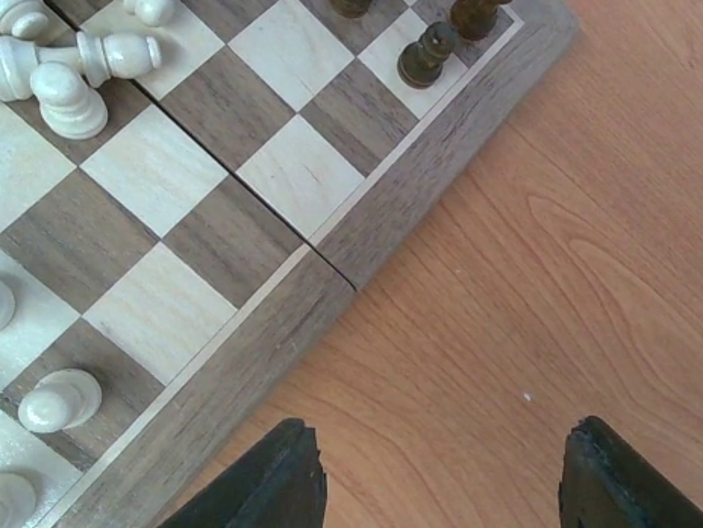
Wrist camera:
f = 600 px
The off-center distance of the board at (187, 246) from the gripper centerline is 8 cm to the left.
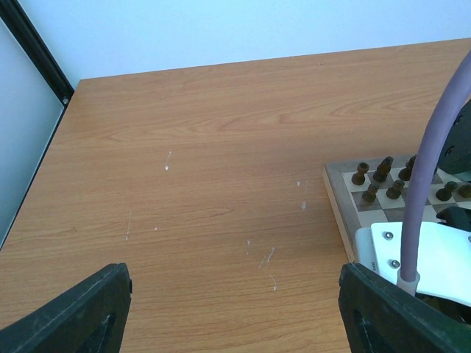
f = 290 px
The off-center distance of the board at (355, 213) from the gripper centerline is 15 cm to the right.
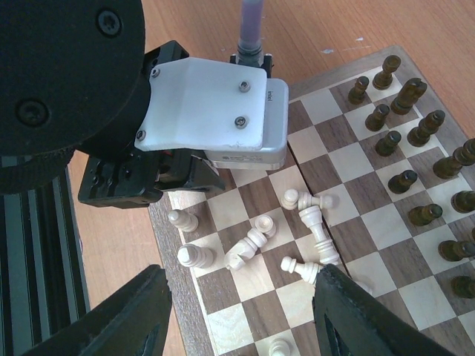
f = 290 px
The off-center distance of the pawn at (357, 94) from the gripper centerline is 10 cm to the right.
